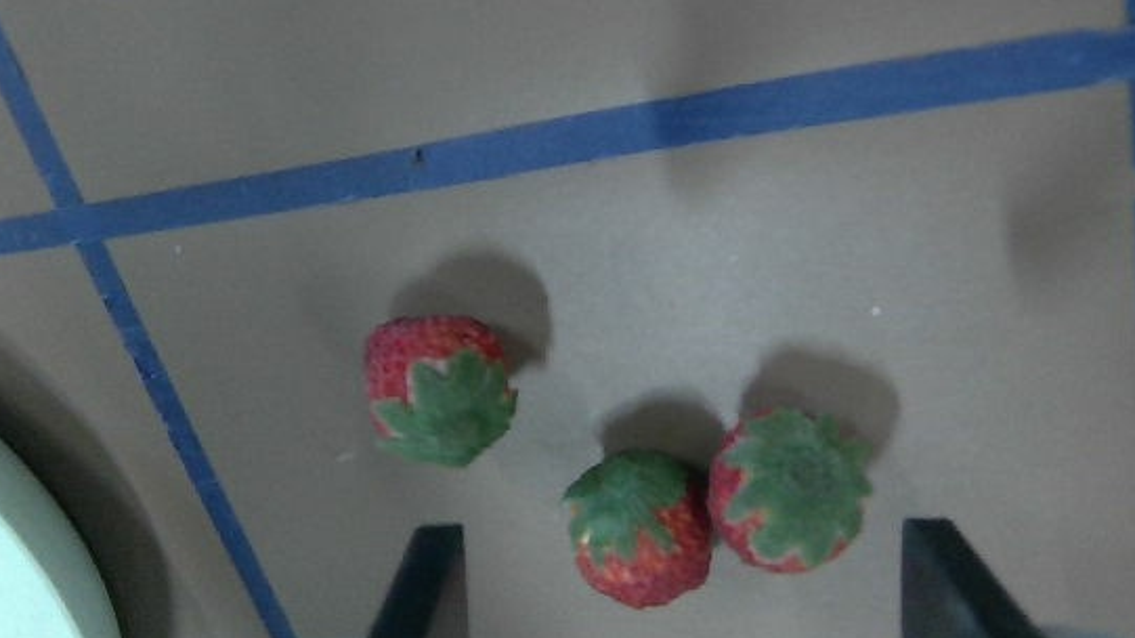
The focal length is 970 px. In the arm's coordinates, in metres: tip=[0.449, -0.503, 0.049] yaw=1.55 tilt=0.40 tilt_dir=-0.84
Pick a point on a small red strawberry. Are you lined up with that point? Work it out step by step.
Small red strawberry: at (443, 401)
Where the gripper would land: (723, 443)
Error right in the picture ≈ -0.059 m
Error up in the picture ≈ 0.002 m
Picture right, in the arm's axes = (cos(yaw), sin(yaw)) = (cos(1.55), sin(1.55)) = (0.021, 1.000)
Picture up, in the arm's axes = (-sin(yaw), cos(yaw)) = (-1.000, 0.021)
Move = error right · picture right + error up · picture up = -0.059 · (0.021, 1.000) + 0.002 · (-1.000, 0.021) = (-0.003, -0.059) m
Target = tip + move = (0.449, -0.503) + (-0.003, -0.059) = (0.446, -0.562) m
Length of the move = √((-0.003)² + (-0.059)²) = 0.059 m
Lined up (within 0.02 m)? 0.059 ≥ 0.02, so no
